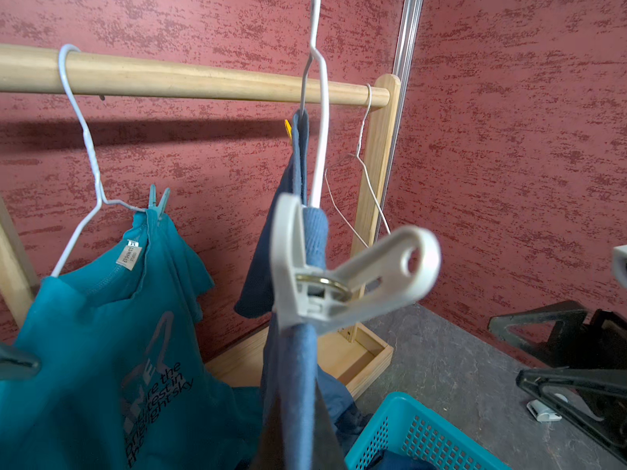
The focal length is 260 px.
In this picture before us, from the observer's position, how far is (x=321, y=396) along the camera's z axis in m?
0.08

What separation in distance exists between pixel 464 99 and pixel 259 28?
53.2 centimetres

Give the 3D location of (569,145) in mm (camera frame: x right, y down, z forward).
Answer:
(531, -175, 585)

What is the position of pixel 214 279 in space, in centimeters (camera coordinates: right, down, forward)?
(-21.9, 9.1, 56.6)

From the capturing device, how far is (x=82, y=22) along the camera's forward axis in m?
0.29

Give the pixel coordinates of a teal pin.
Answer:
(157, 201)

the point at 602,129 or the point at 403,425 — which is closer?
the point at 403,425

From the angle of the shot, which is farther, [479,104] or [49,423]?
[479,104]

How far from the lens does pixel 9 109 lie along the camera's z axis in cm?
27.6

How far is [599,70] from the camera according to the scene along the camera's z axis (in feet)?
1.74

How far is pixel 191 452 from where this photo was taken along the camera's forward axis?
41.7 centimetres

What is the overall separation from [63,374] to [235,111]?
0.42 meters

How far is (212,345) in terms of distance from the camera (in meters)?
0.63

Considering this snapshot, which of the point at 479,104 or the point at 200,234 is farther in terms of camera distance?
the point at 479,104

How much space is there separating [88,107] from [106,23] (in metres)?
0.10

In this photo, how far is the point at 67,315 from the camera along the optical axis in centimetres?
16.8

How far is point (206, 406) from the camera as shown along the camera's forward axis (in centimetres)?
46.5

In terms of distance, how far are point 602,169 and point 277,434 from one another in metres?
0.78
